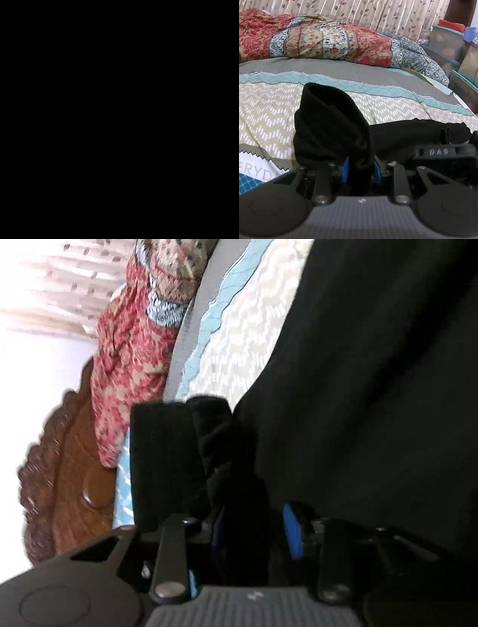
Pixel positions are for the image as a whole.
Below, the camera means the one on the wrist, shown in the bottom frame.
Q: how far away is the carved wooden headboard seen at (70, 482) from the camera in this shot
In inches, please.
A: 38.5
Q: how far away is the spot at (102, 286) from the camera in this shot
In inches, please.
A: 46.7
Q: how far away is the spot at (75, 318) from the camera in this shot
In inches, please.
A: 51.3
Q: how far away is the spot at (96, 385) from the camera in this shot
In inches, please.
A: 45.2
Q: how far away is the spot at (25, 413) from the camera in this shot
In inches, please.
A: 43.3
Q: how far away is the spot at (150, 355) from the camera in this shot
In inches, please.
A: 31.4
